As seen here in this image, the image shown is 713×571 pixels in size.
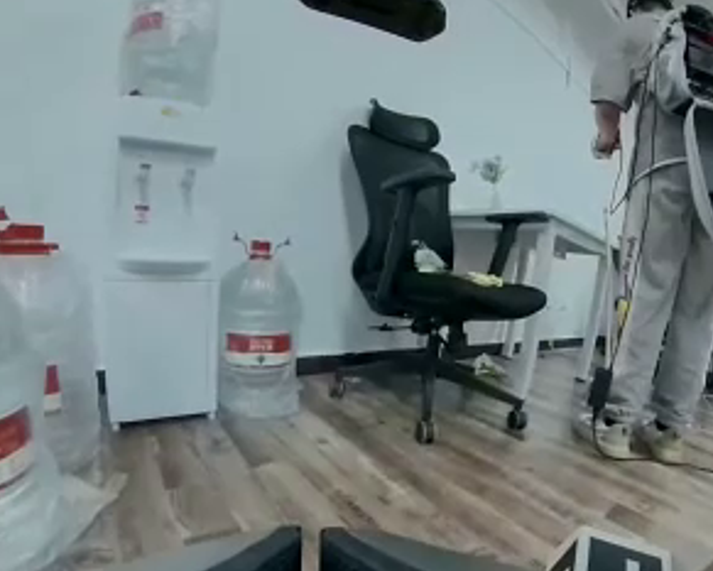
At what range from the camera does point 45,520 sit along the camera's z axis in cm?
36.9

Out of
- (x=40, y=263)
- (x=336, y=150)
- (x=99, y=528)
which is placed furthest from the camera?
(x=336, y=150)

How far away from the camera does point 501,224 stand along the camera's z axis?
141.5 cm

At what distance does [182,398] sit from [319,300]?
0.69m

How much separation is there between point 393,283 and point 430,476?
0.56 meters

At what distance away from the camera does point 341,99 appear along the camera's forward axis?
4.632 ft

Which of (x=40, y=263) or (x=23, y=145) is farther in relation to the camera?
(x=23, y=145)

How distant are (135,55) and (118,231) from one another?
481 mm

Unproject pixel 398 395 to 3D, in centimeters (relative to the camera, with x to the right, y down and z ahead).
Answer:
(16.3, 41.1, 135.1)

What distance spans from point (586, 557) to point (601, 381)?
1073 millimetres

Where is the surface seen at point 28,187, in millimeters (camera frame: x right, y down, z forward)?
(-877, -308, 788)

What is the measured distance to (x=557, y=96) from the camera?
97.09 inches

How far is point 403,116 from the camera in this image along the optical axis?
1524 millimetres

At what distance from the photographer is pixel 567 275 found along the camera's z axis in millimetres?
2802

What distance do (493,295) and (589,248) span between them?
3.347 feet

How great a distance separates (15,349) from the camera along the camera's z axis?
0.38m

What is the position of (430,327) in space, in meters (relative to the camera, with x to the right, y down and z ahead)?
(0.257, 0.141, 1.278)

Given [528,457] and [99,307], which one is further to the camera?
[528,457]

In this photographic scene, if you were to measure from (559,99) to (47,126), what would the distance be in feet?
9.81

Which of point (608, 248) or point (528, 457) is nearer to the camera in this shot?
point (528, 457)

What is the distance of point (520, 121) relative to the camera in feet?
7.12

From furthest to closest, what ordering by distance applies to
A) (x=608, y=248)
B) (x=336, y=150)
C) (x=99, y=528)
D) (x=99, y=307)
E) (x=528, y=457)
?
1. (x=608, y=248)
2. (x=336, y=150)
3. (x=528, y=457)
4. (x=99, y=307)
5. (x=99, y=528)

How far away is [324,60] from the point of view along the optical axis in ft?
4.42
